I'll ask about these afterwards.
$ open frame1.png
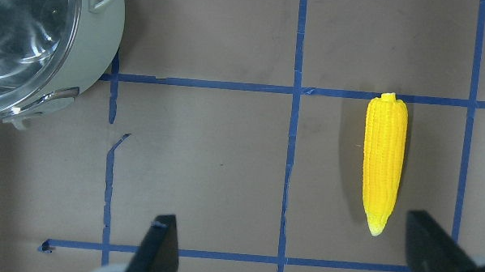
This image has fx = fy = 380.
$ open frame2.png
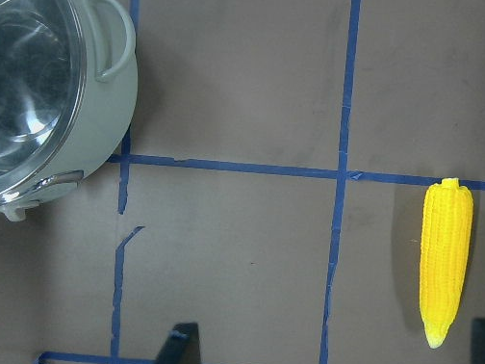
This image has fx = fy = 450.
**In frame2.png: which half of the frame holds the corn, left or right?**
Right.

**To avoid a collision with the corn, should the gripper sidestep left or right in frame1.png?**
Left.

